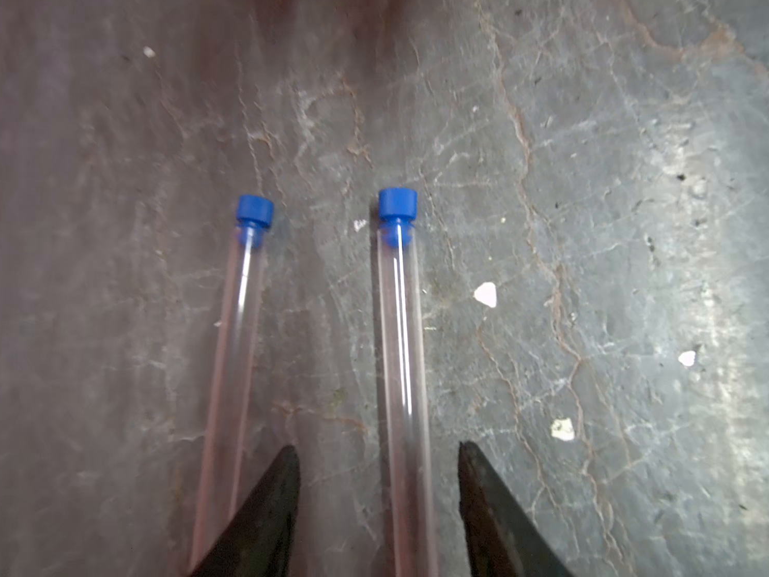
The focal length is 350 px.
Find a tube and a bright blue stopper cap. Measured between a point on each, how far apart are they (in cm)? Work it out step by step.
Tube: pixel (411, 494), depth ≈ 12.6 cm
Bright blue stopper cap: pixel (398, 198), depth ≈ 13.3 cm
Offset across the image ≈ 10.1 cm
Depth offset = 13.3 − 12.6 = 0.7 cm
Distance = √(offset across the image² + depth offset²) = √(10.1² + 0.7²) = 10.1 cm
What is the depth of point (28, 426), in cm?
18.7
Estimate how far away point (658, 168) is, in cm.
12.3
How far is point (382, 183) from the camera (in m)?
0.153
